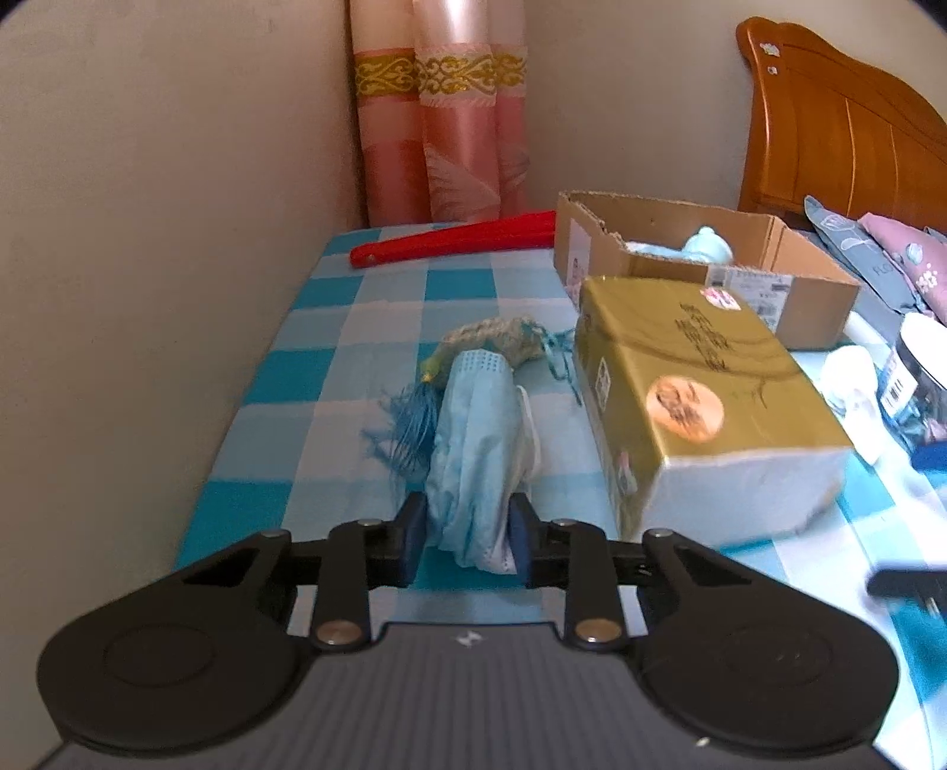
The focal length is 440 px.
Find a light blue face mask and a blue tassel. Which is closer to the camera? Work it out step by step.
Light blue face mask: at (485, 455), depth ≈ 14.2 cm
Blue tassel: at (419, 410), depth ≈ 21.0 cm
Comparison: 14.2 < 21.0
Closer to the camera: light blue face mask
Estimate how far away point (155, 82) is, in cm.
12.5
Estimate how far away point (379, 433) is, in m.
0.222
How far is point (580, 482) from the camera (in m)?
0.193
